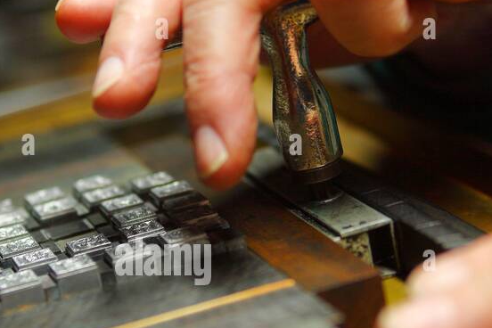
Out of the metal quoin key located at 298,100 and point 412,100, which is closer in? the metal quoin key located at 298,100
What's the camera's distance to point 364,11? ~50.8cm
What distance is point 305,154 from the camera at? ~53.8cm
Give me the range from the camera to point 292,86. ~53.6cm
